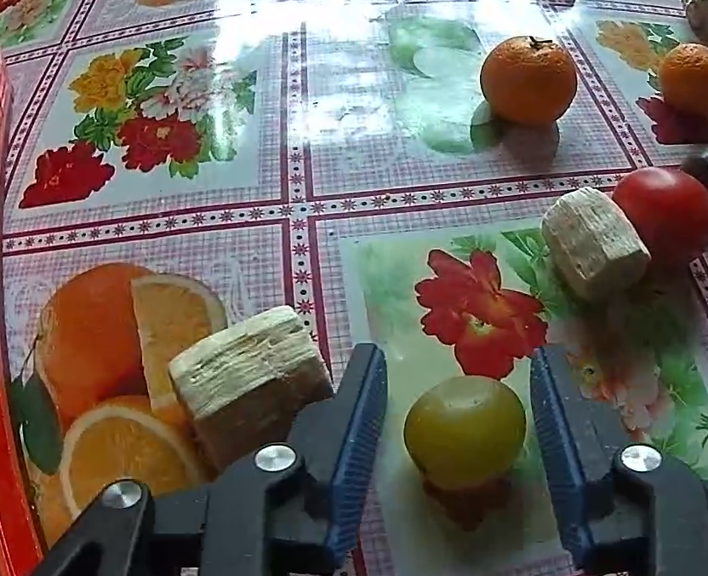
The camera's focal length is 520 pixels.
For pixel (242, 41) versus pixel (448, 455), closer to the camera is pixel (448, 455).
For pixel (57, 116) versus pixel (293, 285), closer to the camera is pixel (293, 285).
For pixel (426, 517) versus pixel (529, 331), closer to the camera is pixel (426, 517).
The estimated depth of pixel (196, 469) from the camera is 124 millimetres.
The Euclidean distance from pixel (293, 285) to pixel (426, 517) measures 72 millimetres.
